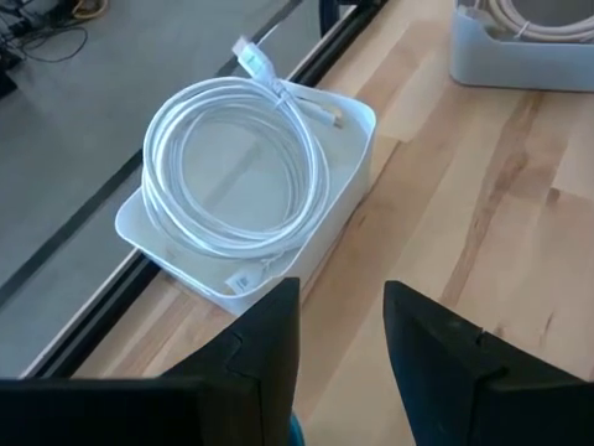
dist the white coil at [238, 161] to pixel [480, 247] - 23.6 cm
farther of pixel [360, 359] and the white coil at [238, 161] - the white coil at [238, 161]
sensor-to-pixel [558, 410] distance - 4.2 cm
